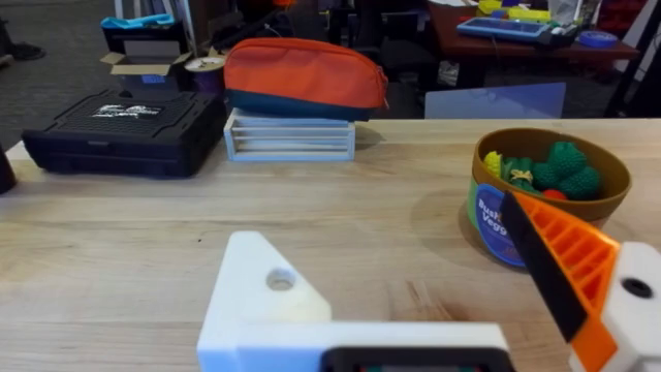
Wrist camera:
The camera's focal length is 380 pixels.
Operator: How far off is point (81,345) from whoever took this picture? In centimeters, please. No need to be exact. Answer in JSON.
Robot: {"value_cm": 32}
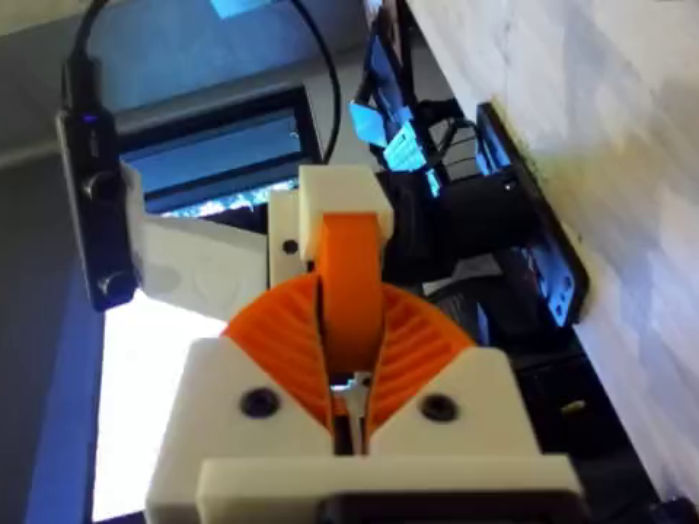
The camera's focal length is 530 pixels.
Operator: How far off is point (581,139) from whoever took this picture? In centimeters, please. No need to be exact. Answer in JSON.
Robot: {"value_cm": 32}
